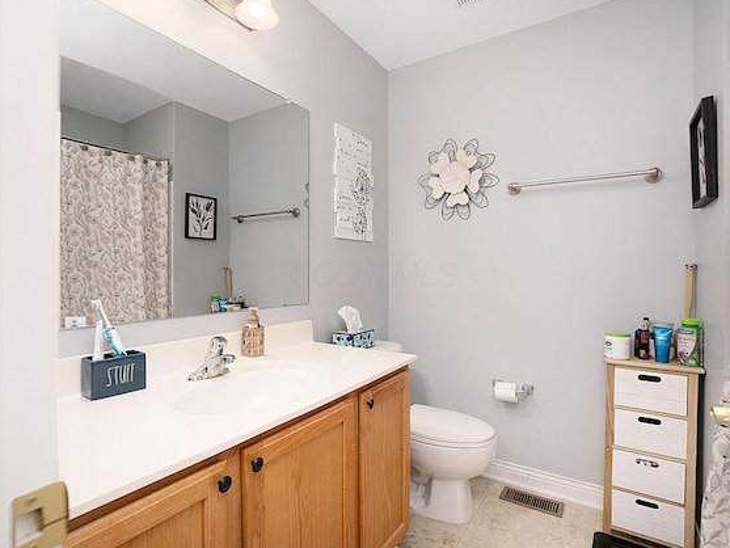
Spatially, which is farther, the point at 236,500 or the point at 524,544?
the point at 524,544

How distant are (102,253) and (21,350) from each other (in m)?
0.95

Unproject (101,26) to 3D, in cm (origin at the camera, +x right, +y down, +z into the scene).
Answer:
(-80, -75, 117)

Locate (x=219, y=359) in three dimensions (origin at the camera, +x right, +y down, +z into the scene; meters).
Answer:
(-0.50, 0.29, 1.30)

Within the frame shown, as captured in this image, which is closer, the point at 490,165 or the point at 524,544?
the point at 524,544

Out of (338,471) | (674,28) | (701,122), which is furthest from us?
(674,28)

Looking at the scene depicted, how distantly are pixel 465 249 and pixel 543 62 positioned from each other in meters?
1.10

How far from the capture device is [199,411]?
1.16m

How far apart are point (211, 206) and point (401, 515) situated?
1.47m

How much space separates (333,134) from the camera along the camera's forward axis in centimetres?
205

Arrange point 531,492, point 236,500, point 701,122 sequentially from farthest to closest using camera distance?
point 531,492 → point 701,122 → point 236,500

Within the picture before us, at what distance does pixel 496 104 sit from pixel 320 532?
2.24 meters

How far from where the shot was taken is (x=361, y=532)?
1.29m

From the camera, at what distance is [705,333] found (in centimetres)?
157

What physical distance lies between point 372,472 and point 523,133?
6.21 feet

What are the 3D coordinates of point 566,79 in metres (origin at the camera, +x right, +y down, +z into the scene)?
(1.08, -1.04, 1.99)

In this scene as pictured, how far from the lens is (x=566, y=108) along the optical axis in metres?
1.99

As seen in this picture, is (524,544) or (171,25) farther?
(524,544)

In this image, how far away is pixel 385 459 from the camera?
4.73 feet

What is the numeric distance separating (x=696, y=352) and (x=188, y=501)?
76.1 inches

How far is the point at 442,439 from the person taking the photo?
1761 mm

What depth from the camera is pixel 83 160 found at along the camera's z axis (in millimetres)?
1135

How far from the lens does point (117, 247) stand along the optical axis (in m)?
1.21
